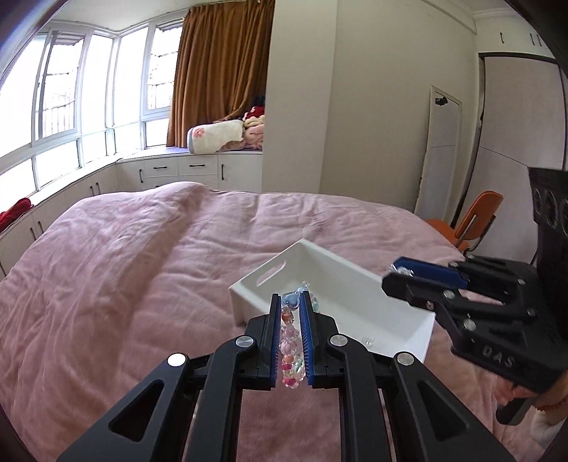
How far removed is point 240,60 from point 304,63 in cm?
98.0

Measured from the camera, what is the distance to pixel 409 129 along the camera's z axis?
4.029 ft

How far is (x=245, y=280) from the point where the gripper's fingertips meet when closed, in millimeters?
210

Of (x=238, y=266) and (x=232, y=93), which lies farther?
(x=232, y=93)

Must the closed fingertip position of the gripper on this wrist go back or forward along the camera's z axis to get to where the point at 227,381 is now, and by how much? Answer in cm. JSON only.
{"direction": "back", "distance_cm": 7.1}

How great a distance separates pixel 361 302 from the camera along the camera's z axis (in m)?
0.380

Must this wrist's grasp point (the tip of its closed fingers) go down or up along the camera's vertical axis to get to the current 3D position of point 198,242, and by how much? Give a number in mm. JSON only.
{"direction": "up", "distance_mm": 41}

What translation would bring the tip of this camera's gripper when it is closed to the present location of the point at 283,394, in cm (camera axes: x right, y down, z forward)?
(-0.4, 17.9, 13.0)

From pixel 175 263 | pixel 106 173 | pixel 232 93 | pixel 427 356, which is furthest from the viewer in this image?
pixel 232 93

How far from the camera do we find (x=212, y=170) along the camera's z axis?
62.88 inches

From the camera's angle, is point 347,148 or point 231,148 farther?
point 231,148

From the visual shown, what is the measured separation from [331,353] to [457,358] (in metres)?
0.423

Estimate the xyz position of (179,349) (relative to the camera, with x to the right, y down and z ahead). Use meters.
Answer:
(-0.165, 0.161, 0.280)

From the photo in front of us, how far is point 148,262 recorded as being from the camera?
41.6 cm

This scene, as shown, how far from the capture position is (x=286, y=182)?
1367mm

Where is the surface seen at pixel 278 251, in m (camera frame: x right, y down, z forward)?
(-0.020, 0.015, 0.550)

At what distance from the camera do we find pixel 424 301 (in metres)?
0.110

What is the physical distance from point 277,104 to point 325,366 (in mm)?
1351

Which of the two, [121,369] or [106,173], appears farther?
[106,173]

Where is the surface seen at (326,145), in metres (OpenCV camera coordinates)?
(0.258, -0.636, 1.269)

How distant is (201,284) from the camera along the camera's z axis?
0.406 metres

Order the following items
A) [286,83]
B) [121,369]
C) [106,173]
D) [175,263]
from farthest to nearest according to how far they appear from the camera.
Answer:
[106,173]
[286,83]
[175,263]
[121,369]

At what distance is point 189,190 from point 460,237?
3.951ft

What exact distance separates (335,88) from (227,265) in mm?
1257

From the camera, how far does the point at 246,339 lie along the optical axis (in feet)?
0.266

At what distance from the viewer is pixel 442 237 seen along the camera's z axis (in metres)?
0.646

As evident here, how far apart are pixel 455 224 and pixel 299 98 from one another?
1.748m
